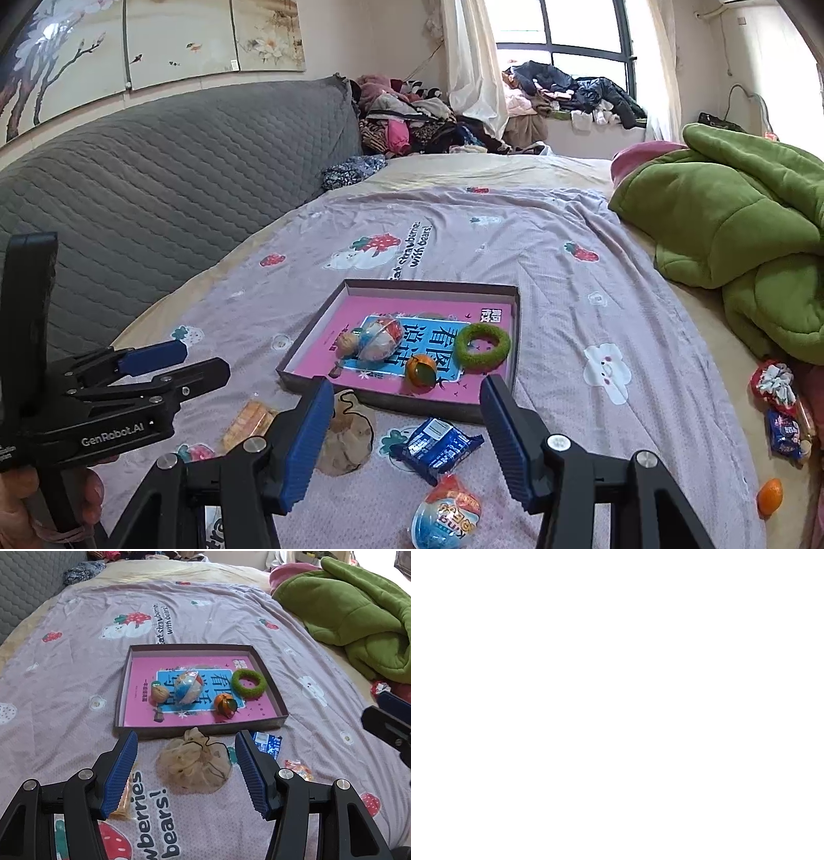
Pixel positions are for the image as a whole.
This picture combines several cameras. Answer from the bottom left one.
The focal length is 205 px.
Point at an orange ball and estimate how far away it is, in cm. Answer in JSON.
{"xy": [225, 704], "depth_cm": 34.3}
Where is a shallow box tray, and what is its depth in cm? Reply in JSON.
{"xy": [122, 705], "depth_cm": 34.7}
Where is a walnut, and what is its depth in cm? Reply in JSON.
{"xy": [160, 693], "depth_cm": 36.1}
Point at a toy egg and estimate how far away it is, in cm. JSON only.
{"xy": [189, 687], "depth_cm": 34.5}
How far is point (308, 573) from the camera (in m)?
0.669
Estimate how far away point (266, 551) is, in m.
2.365
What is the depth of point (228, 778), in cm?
26.1
